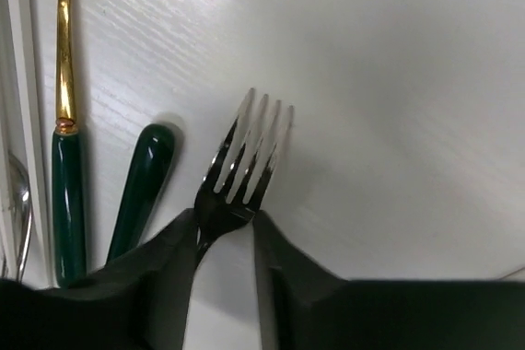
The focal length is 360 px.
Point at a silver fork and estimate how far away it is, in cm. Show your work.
Location: (225, 210)
Edge pixels: (209, 169), (263, 194)
Size in pixels = sqrt((263 - 209)^2 + (194 - 169)^2) = 60 px
Physical size ≈ 2.3 cm
Depth = focal length * physical size / size in pixels = 360 * 2.3 / 60 = 13.8 cm
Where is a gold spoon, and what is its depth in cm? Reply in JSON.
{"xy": [67, 182], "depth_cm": 14.2}
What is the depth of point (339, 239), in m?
0.15
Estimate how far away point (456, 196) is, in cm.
13.9
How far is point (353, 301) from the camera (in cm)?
3.2
